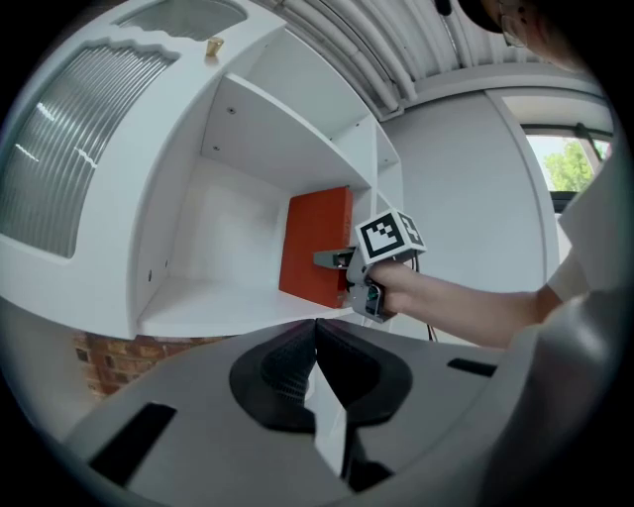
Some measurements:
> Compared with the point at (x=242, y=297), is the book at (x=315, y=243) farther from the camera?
Yes
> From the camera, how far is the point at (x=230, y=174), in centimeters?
33.6
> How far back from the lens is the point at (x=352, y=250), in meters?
0.235
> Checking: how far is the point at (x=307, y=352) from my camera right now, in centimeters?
9.3
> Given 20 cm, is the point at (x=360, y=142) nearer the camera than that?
No
